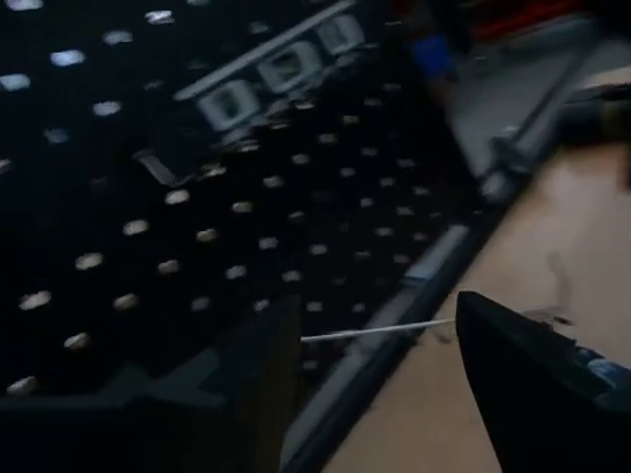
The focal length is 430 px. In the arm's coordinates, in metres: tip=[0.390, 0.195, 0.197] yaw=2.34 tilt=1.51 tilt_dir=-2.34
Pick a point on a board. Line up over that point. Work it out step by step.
Board: at (118, 196)
Where the gripper would land: below the picture
Error right in the picture: about -0.140 m
Error up in the picture: about 0.148 m
Picture right, in the arm's axes = (cos(yaw), sin(yaw)) = (cos(2.34), sin(2.34)) = (-0.696, 0.718)
Picture up, in the arm's axes = (-sin(yaw), cos(yaw)) = (-0.718, -0.696)
Move = error right * picture right + error up * picture up = -0.140 * (-0.696, 0.718) + 0.148 * (-0.718, -0.696) = (-0.009, -0.204) m
Target = tip + move = (0.390, 0.195) + (-0.009, -0.204) = (0.381, -0.009) m
Distance to move = sqrt((-0.009)^2 + (-0.204)^2) = 0.204 m
Lined up before moving (within 0.02 m)? 0.204 >= 0.02, so no
